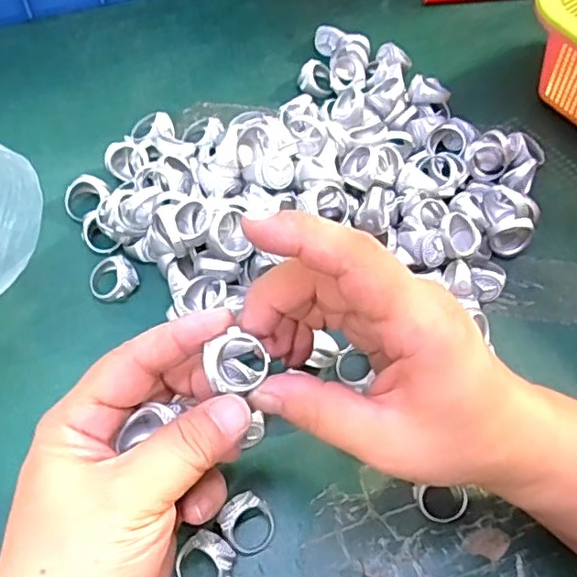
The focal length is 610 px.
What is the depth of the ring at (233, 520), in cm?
27.6
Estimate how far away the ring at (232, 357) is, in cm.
22.5
